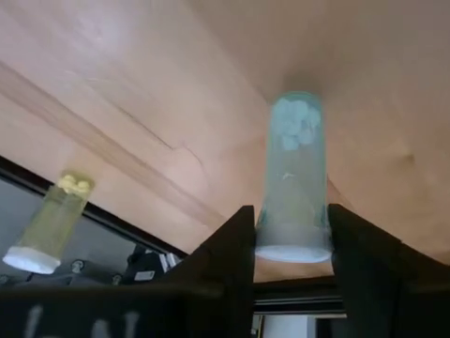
How far is the small bottle located at column 34, row 254 from me, looking through this camera? (Unit: centimetres) A rough figure will do. Number only.
=> 17
Would the small bottle located at column 34, row 254 make it through a 1 cm-wide passage? Answer yes or no.
=> No.
longest dimension the small bottle located at column 34, row 254
(Unit: centimetres) A rough figure will do. Number only.
=> 7
